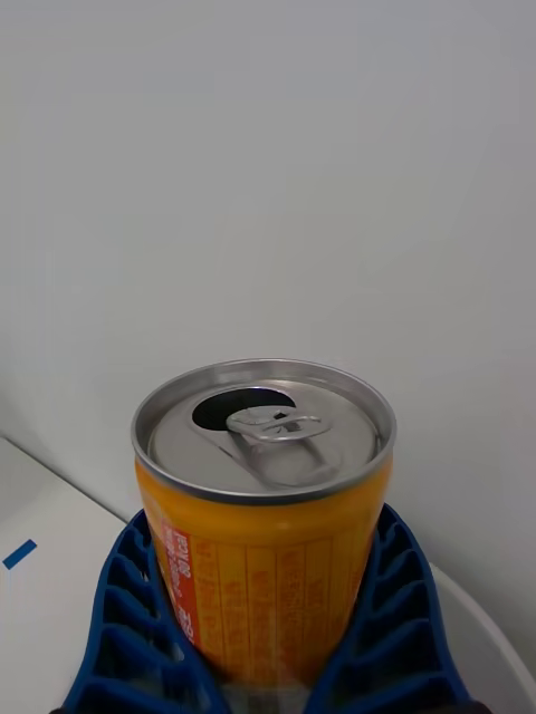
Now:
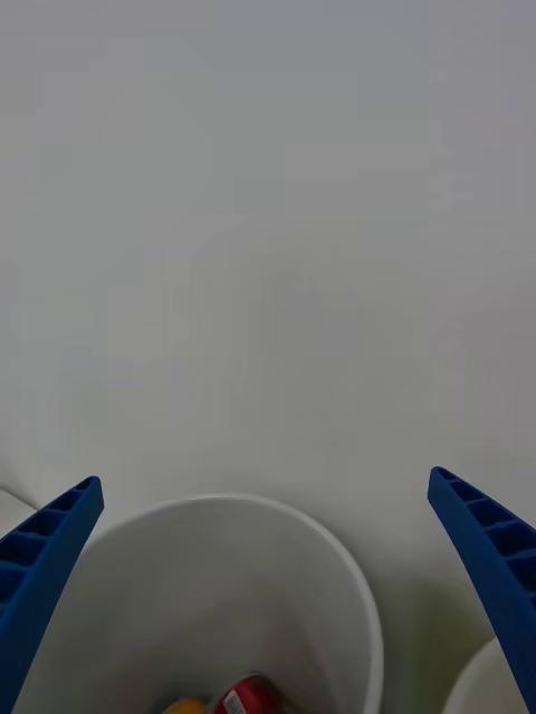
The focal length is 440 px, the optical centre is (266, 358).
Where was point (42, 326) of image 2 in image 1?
[68, 294]
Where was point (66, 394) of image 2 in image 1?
[98, 374]
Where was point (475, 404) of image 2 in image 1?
out of view
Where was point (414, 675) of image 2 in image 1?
out of view
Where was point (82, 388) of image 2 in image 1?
[116, 370]
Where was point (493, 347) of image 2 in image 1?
out of view
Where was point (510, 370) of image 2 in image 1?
out of view
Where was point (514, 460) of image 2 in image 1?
out of view
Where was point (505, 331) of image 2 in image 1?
out of view
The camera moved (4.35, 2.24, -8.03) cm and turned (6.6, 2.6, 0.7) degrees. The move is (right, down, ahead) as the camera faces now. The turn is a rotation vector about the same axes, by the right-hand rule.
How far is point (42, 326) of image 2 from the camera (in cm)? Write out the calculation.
Match in image 1: (68, 294)
Lens distortion: small
Without the rotation = (68, 294) rotated by (-6.6, -2.6, -0.7) degrees = (45, 347)
Parallax in y = 347 - 326 = 21 px
Pixels from centre = 347 - 358 = -11 px
Depth = (focal length · move down - pixels from centre · move ahead) / parallax = (440 · 2.24 - (-11) · (-8.03)) / 21 = (985.6 - 88.33) / 21 = 897.27 / 21 = 42.7 cm
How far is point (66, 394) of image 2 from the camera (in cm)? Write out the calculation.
Match in image 1: (98, 374)
Lens distortion: small
Without the rotation = (98, 374) rotated by (-6.6, -2.6, -0.7) degrees = (73, 428)
Parallax in y = 428 - 394 = 34 px
Pixels from centre = 428 - 358 = 70 px
Depth = (focal length · move down - pixels from centre · move ahead) / parallax = (440 · 2.24 - 70 · (-8.03)) / 34 = (985.6 - (-562.1)) / 34 = 1547.7 / 34 = 45.5 cm
